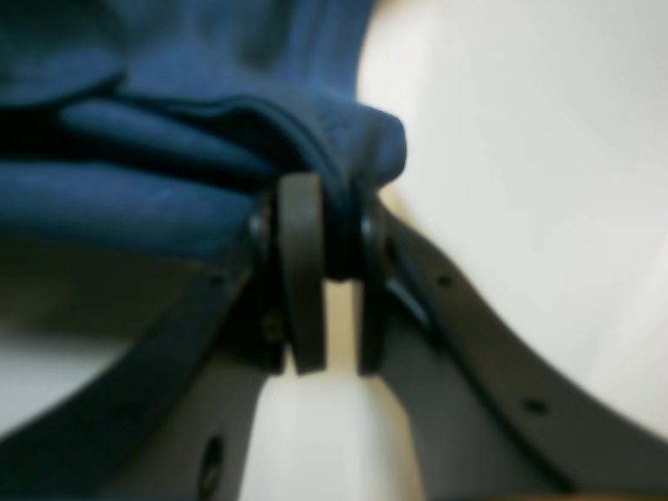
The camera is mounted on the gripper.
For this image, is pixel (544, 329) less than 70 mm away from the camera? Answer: no
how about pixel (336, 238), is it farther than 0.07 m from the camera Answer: yes
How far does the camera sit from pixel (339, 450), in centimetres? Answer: It's 14.6 cm away.
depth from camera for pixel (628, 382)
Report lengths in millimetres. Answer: Roughly 164 mm.
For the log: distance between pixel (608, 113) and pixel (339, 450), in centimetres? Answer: Estimated: 16.4 cm.
